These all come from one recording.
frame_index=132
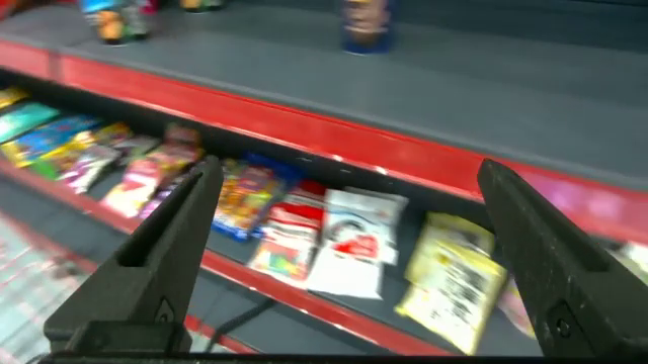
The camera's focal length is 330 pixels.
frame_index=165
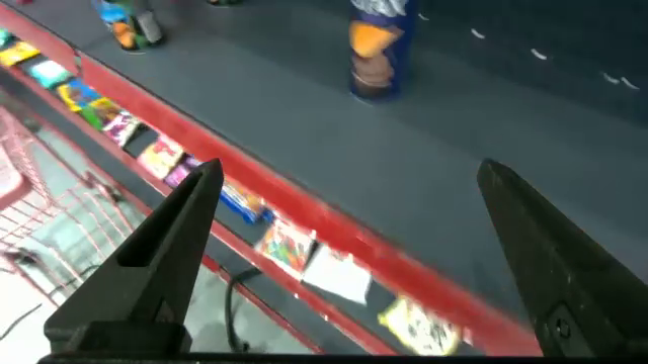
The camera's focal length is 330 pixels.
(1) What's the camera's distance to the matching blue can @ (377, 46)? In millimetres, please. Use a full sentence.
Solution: The range from the camera to the matching blue can @ (377, 46) is 326 mm.
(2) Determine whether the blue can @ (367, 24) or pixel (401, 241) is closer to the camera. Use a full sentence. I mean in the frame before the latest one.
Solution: Depth-wise, of the blue can @ (367, 24) and pixel (401, 241), the nearer is the blue can @ (367, 24).
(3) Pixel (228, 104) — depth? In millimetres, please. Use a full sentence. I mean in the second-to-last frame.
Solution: Along the camera's viewing axis, pixel (228, 104) is 361 mm out.
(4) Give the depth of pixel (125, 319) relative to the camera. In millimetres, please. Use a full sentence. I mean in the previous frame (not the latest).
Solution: In camera coordinates, pixel (125, 319) has a depth of 66 mm.
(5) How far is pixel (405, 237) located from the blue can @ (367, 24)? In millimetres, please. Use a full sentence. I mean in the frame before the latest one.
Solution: Pixel (405, 237) and the blue can @ (367, 24) sit about 449 mm from each other.
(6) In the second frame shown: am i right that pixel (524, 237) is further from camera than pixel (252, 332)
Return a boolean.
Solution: False
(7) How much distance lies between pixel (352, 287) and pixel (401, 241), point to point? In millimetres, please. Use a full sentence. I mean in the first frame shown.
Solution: The vector from pixel (352, 287) to pixel (401, 241) has a length of 151 mm.
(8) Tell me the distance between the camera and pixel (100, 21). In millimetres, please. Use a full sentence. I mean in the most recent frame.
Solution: The z-distance from the camera to pixel (100, 21) is 530 mm.
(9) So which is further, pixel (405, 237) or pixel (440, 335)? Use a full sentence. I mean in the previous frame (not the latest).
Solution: Checking pixel (405, 237) against pixel (440, 335), the farther from the camera turns out to be pixel (405, 237).
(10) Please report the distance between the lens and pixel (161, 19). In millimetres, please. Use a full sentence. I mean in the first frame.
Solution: Pixel (161, 19) lies at roughly 557 mm from the camera.
